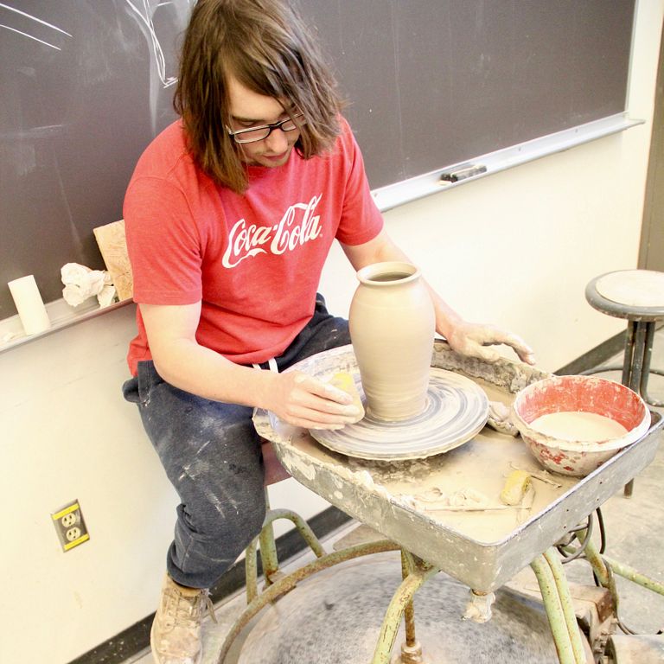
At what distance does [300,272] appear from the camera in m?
1.46

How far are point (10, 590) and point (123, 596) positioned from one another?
0.95ft

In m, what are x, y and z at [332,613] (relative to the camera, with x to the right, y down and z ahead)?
(0.00, 0.54, 1.42)

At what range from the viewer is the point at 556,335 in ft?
8.73

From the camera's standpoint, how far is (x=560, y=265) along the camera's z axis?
2564 mm

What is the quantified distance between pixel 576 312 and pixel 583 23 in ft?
3.26

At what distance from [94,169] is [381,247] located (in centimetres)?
60

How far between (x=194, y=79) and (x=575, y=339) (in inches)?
78.6

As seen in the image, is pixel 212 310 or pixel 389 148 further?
pixel 389 148

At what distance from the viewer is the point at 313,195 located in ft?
4.70

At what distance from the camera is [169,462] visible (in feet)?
4.25

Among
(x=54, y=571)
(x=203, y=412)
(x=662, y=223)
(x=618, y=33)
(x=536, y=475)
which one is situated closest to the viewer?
(x=536, y=475)

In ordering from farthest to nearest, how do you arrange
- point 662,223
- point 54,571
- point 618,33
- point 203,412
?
point 662,223, point 618,33, point 54,571, point 203,412

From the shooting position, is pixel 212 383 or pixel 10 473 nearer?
pixel 212 383

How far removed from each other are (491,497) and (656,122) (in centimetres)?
214

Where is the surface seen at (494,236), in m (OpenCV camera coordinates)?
(0.50, -0.29, 2.28)

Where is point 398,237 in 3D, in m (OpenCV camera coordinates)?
(0.18, -0.26, 2.00)

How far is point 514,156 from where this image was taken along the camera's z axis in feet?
7.13

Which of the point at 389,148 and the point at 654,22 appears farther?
the point at 654,22

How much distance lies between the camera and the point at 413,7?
5.84 feet

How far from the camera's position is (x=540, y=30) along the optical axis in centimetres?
209

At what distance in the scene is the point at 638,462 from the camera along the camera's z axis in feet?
3.40

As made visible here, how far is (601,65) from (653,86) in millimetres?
410
